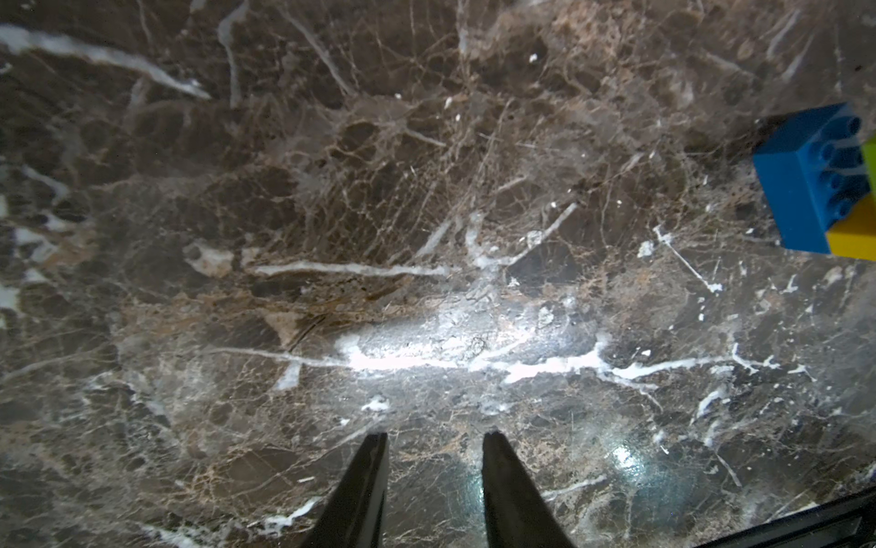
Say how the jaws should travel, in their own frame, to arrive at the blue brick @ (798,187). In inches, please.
Right by 7.1 in, up by 2.2 in and forward by 3.6 in

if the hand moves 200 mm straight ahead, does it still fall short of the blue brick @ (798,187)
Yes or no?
No

